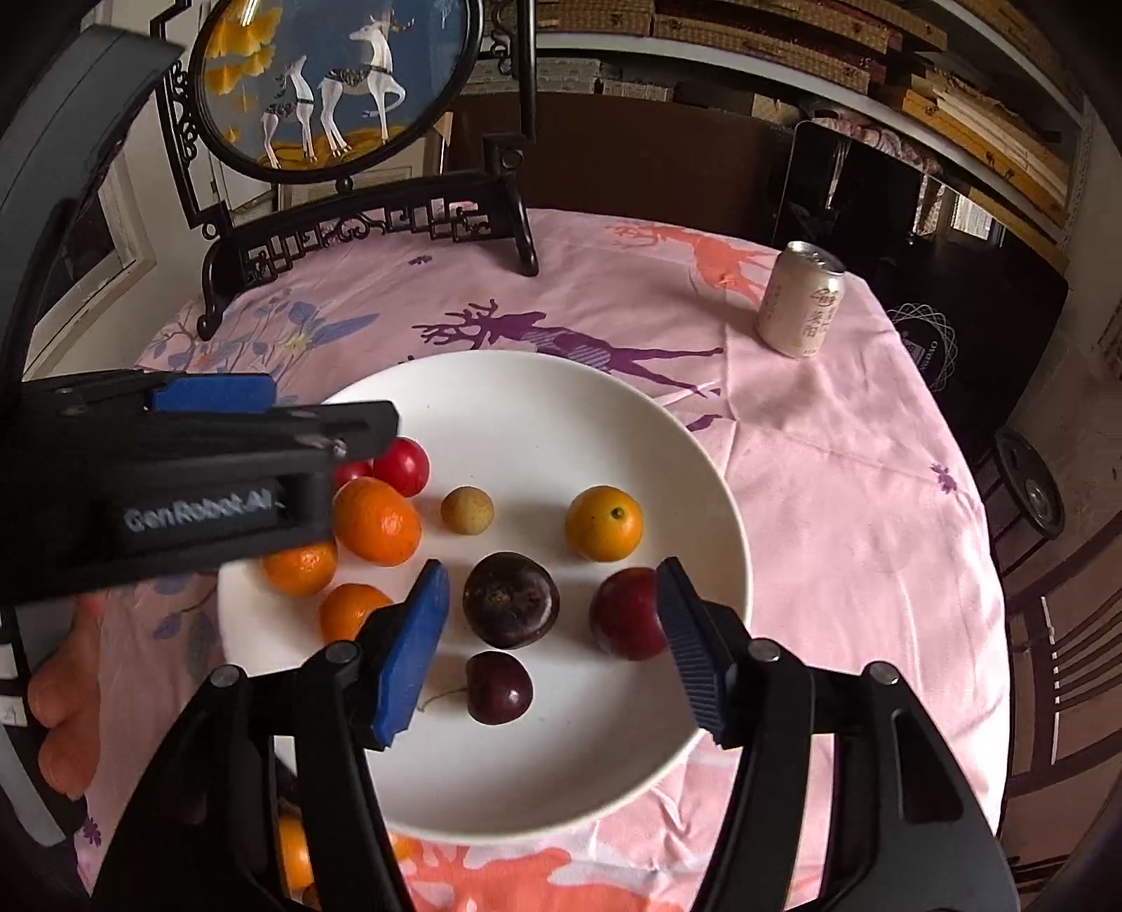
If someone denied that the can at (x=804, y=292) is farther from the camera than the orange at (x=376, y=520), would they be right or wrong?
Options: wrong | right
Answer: wrong
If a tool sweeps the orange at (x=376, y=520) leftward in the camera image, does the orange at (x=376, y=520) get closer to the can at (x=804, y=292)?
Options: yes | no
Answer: no
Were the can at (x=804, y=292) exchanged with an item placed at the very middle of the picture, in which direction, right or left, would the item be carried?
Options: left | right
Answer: right
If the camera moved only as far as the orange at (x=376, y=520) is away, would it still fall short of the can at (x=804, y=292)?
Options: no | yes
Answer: yes
